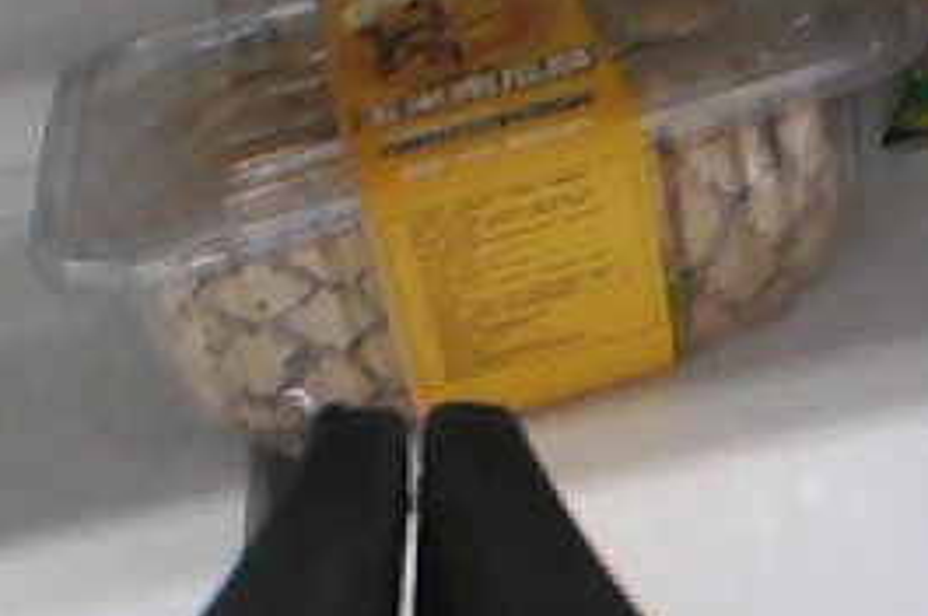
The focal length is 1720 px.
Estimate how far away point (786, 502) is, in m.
0.424
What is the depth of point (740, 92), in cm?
43.3
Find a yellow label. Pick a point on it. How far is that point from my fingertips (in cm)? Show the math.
Where the fingertips would meet: pixel (428, 530), depth ≈ 12.0 cm
Yellow label: pixel (506, 180), depth ≈ 42.8 cm
Forward = object depth - fingertip depth = 42.8 - 12.0 = 30.8 cm
Right of the fingertips ≈ 1.9 cm
Down from the fingertips ≈ -1.0 cm
Distance = √(forward² + right² + down²) = √(30.8² + 1.9² + (-1.0)²) = 30.9 cm
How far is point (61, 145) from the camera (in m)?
0.504
